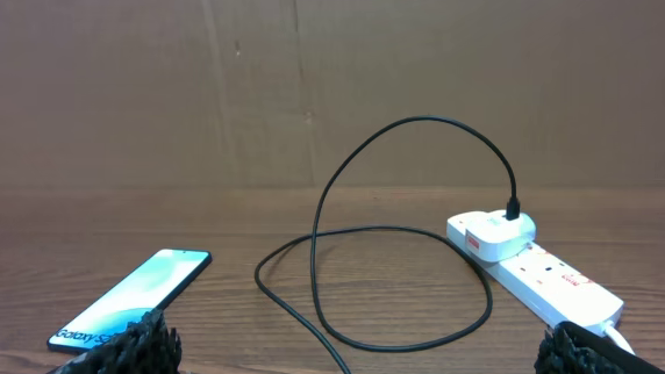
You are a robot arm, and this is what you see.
From the fingertips, the distance to the phone @ (164, 274) comes to 40.8 cm.
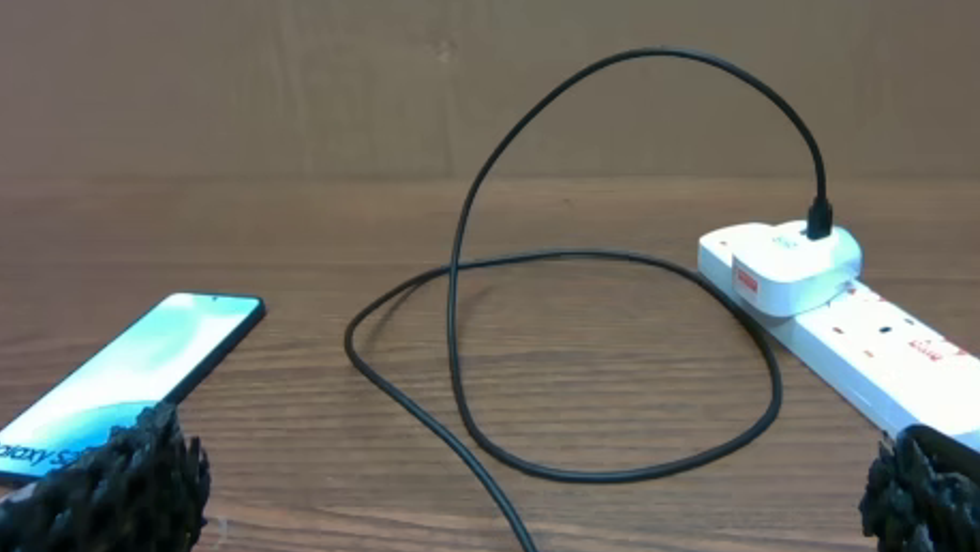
From the fingertips, the distance to the phone @ (144, 371) comes to 39.4 cm.
